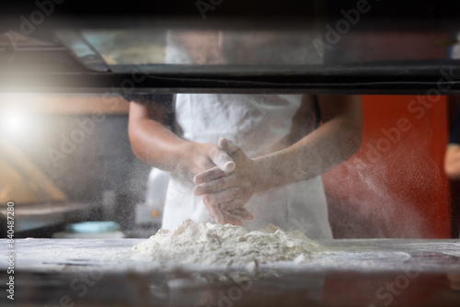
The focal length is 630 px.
Let me know the depth of the pile of flour. Measure in feet. A rough figure will do. Format: JSON Answer: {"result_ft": 4}
